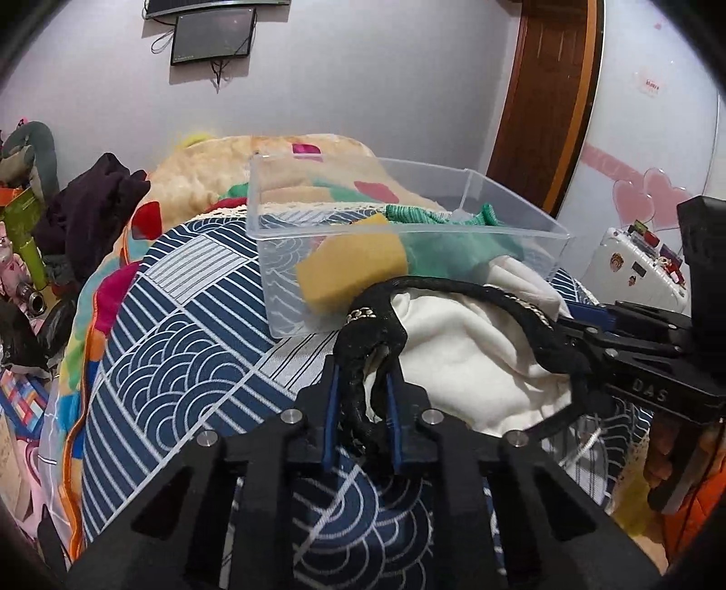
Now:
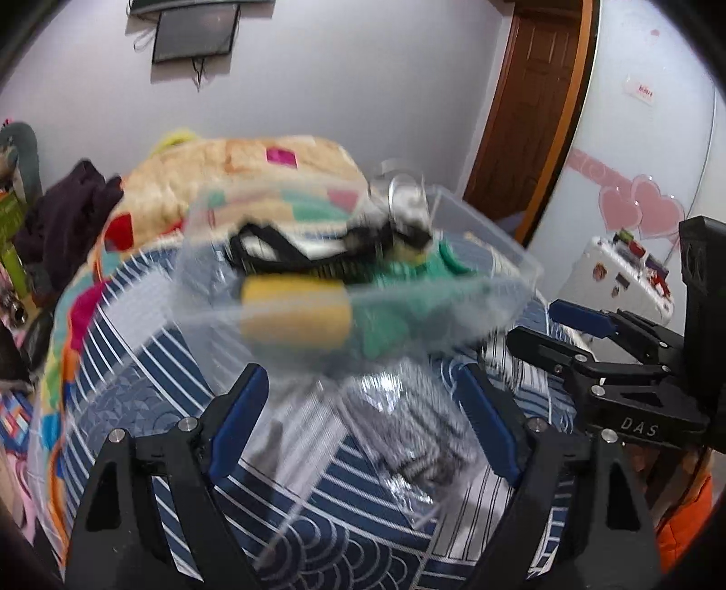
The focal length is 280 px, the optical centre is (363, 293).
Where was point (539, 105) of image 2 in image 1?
[551, 103]
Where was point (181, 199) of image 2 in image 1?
[210, 189]
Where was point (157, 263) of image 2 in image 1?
[200, 230]
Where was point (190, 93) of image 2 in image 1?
[209, 95]
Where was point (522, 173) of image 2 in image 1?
[537, 170]
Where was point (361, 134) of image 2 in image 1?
[379, 134]
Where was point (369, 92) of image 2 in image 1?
[385, 93]
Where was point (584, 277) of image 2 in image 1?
[602, 267]
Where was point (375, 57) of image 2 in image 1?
[390, 59]
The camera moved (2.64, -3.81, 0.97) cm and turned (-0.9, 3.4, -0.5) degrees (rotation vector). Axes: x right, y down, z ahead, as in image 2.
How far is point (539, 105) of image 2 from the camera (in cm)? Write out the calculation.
Same point in image 1: (551, 103)
Lens distortion: too large to triangulate
Estimated depth ≈ 131.9 cm
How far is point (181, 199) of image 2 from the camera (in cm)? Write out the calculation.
Same point in image 1: (210, 189)
Lens distortion: too large to triangulate
Estimated depth ≈ 48.0 cm
